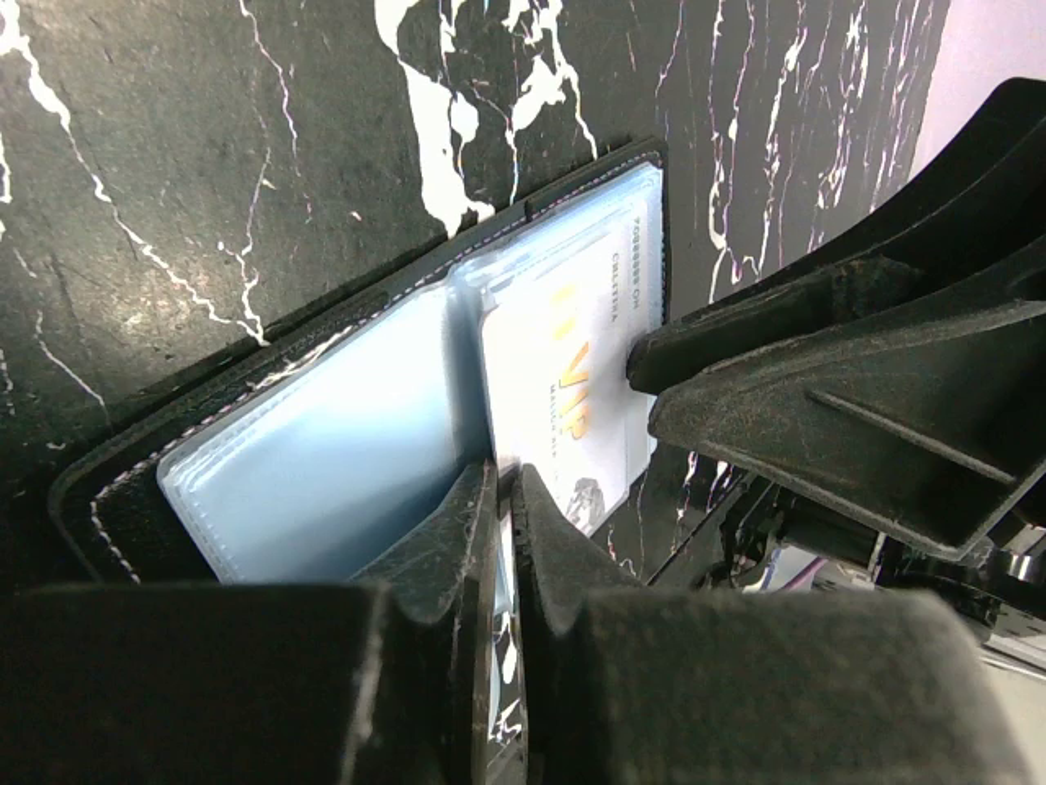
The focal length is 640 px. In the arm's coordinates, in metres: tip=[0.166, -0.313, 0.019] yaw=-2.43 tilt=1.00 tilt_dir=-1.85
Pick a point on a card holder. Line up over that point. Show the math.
Card holder: at (353, 494)
Where the gripper would land: (487, 471)
Gap right in the image ≈ -0.039 m
Gap up in the image ≈ 0.013 m (measured in the arm's xy plane; from this camera angle, the point appears below the landing spot)
Image right, in the arm's axes = (cos(yaw), sin(yaw)) = (cos(-2.43), sin(-2.43)) = (-0.757, -0.653)
Image up, in the arm's axes = (-sin(yaw), cos(yaw)) = (0.653, -0.757)
Move = gap right · image right + gap up · image up = -0.039 · (-0.757, -0.653) + 0.013 · (0.653, -0.757) = (0.038, 0.016) m
Target = tip + move = (0.166, -0.313) + (0.038, 0.016) = (0.204, -0.297) m
Distance to move = √(0.038² + 0.016²) = 0.041 m
Lined up to begin with (within 0.02 m)? 0.041 ≥ 0.02, so no
